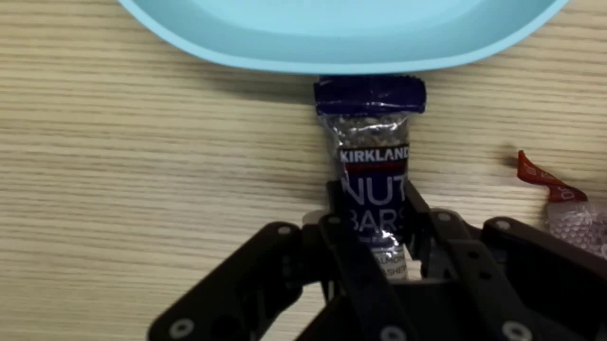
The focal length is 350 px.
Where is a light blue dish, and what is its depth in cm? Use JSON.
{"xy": [321, 37], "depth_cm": 15.6}
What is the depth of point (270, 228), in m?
0.122
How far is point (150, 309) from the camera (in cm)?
20.1
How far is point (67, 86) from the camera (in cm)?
16.4
